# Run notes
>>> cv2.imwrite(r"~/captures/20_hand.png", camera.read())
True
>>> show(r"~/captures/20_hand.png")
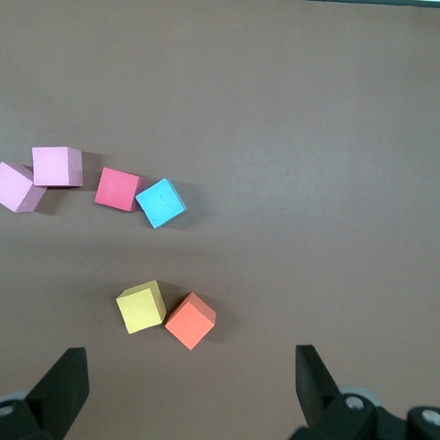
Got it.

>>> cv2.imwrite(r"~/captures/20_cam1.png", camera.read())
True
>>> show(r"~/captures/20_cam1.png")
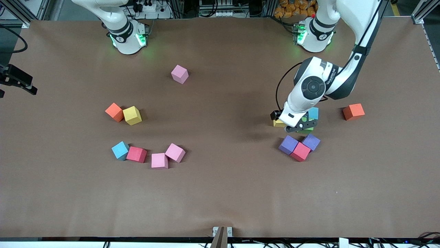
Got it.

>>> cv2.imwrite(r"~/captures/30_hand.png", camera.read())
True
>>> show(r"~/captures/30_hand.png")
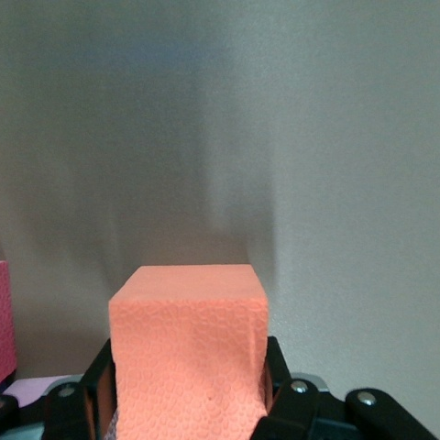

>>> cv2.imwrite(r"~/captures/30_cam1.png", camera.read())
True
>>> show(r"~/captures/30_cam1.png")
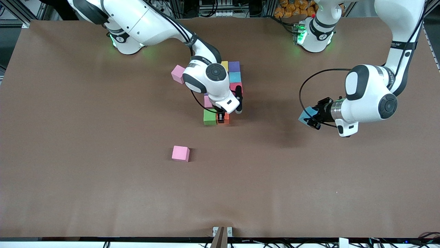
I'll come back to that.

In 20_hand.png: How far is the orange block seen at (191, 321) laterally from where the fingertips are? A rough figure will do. 1 inch to the left
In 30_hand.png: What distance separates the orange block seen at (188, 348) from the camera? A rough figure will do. 5 inches
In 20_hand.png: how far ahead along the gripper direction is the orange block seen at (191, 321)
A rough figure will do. 16 inches
